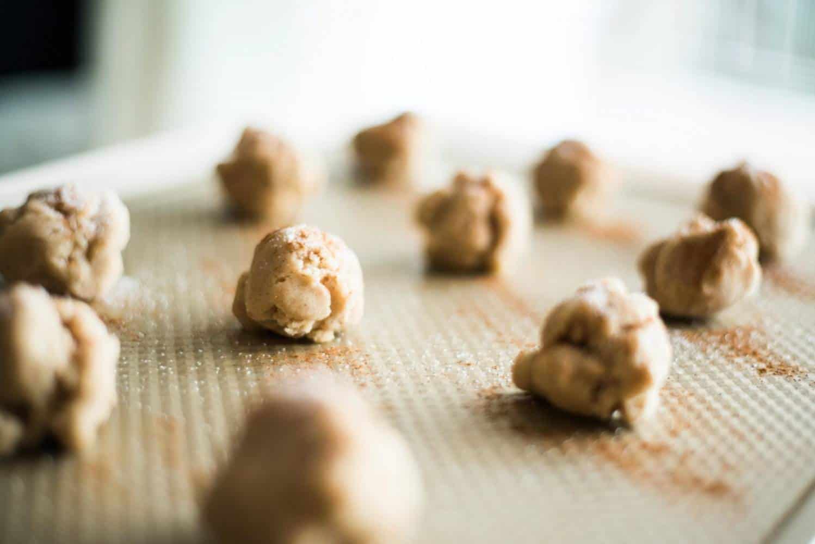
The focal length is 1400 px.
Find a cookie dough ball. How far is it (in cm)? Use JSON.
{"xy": [599, 355], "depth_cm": 32.4}
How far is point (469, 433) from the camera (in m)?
0.319
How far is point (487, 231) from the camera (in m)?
0.420
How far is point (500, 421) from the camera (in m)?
0.326
